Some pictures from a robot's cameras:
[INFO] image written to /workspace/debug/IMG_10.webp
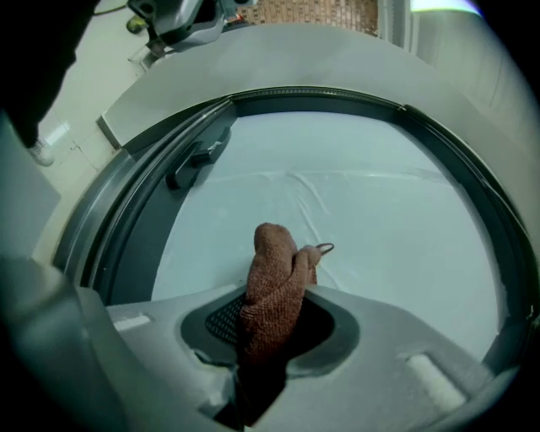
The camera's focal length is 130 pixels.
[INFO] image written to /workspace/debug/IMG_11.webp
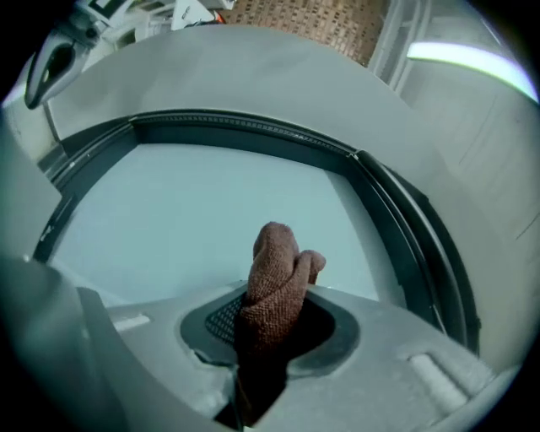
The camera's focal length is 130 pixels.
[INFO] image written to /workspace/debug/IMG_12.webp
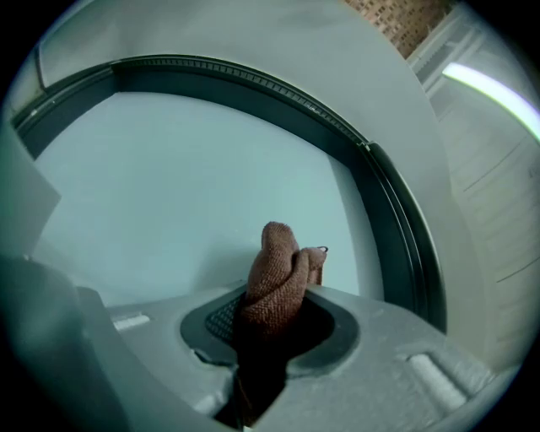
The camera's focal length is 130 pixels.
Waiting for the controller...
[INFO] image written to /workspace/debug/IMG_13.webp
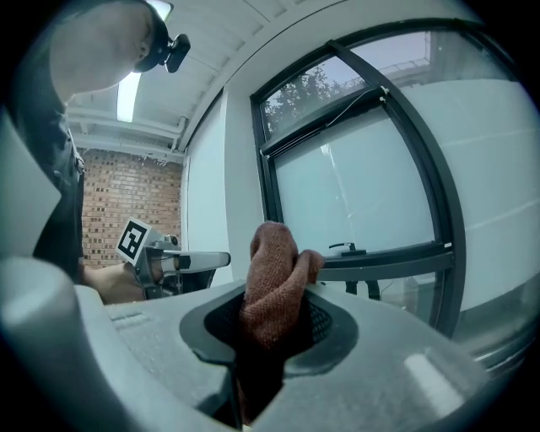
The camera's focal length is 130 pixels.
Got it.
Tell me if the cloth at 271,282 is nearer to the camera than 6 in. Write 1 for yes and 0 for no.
1
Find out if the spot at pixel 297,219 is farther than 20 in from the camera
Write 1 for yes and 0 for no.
1
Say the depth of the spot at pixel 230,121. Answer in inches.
32.1 in
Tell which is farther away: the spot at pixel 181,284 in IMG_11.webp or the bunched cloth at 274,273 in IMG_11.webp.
the spot at pixel 181,284 in IMG_11.webp
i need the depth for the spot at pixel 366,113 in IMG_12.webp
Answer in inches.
10.5 in
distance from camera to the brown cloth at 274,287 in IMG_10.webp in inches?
2.9 in
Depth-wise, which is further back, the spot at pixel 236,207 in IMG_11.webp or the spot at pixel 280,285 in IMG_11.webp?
the spot at pixel 236,207 in IMG_11.webp
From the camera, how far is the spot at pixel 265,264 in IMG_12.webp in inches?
3.2 in
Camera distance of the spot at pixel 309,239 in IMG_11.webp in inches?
8.3 in
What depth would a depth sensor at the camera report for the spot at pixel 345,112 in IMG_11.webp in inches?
12.9 in
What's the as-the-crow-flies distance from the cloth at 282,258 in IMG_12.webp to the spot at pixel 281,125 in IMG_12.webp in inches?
12.5 in
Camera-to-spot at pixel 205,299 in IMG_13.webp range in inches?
2.5 in
